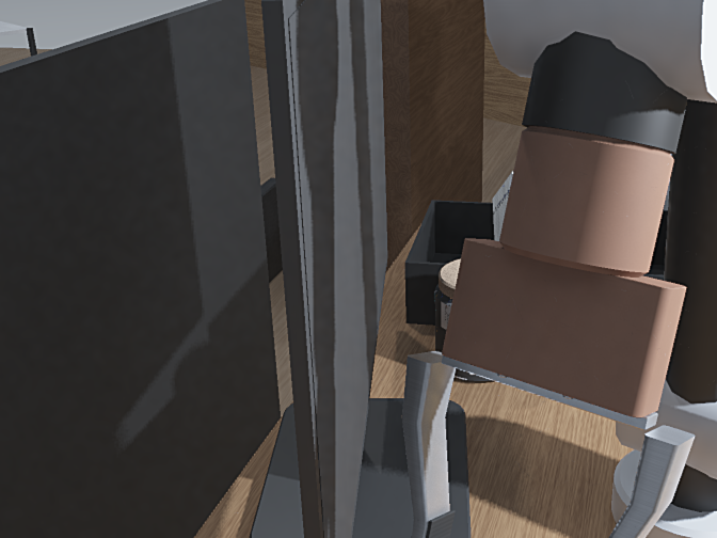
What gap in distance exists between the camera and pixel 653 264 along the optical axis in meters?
1.146

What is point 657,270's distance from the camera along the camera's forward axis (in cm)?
113.0

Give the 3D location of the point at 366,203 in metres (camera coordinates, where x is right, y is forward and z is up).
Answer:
(0.006, 0.719, 0.051)

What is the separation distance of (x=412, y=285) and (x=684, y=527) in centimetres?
43.4

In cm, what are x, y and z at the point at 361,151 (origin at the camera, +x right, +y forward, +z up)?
(0.2, 67.2, 8.6)

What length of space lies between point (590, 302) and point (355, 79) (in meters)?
0.288

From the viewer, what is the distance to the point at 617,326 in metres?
0.397

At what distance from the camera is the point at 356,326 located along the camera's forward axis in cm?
63.5

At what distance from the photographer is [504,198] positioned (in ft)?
3.476

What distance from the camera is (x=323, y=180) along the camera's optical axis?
1.500ft

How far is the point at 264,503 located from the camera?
2.438 ft

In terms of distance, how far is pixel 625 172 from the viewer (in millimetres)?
387

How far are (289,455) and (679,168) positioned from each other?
41.3 cm

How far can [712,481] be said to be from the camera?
2.160ft

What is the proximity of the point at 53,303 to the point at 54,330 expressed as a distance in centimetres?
2.9

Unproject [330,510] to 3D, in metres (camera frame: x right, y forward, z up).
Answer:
(-0.015, 0.480, -0.126)
